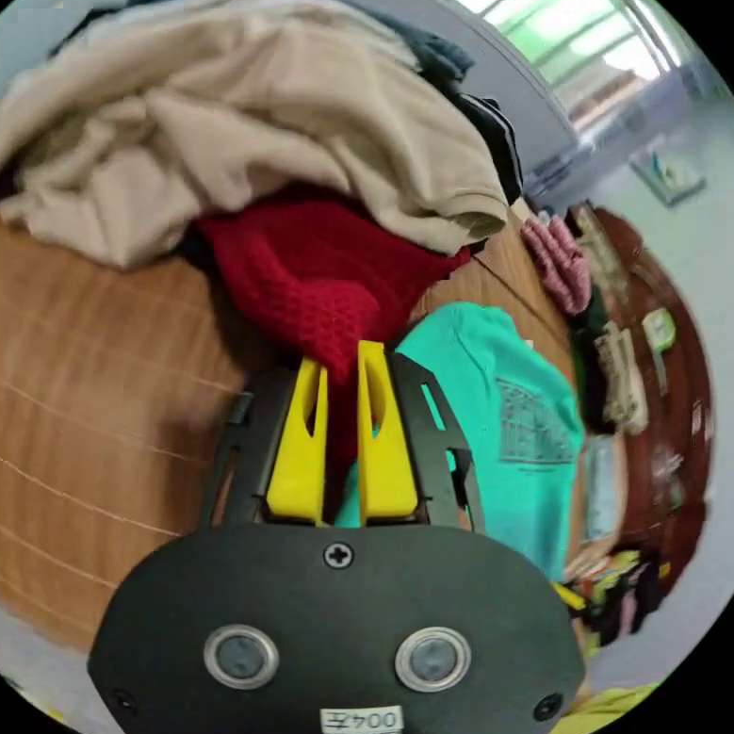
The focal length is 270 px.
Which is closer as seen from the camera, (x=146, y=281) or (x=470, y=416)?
(x=146, y=281)

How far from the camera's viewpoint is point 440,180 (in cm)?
25.7

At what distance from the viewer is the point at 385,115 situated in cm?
17.6

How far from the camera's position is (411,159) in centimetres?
22.0

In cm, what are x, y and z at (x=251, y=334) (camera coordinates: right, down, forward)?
(-10.4, -2.9, 22.3)

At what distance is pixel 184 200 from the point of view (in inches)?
6.10

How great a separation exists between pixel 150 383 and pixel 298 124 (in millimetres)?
255

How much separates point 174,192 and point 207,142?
0.05 m

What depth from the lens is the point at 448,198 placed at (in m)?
0.27

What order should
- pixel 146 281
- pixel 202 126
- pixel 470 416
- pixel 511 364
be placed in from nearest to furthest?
pixel 202 126
pixel 146 281
pixel 470 416
pixel 511 364

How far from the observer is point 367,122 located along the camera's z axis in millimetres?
175

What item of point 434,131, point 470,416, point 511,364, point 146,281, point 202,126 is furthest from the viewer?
point 511,364

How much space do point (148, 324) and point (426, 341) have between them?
31.7 centimetres

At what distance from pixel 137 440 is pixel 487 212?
1.443ft

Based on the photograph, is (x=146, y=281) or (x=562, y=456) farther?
(x=562, y=456)

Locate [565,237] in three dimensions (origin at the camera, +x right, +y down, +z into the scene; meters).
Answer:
(0.731, -0.440, 0.737)

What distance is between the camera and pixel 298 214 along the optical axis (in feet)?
0.67

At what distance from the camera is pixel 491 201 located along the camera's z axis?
27.8cm

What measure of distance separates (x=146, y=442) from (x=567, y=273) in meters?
1.13

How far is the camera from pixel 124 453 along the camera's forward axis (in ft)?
0.48

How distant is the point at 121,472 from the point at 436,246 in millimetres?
403

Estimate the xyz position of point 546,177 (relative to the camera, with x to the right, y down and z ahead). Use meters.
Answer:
(1.437, -1.396, 1.452)
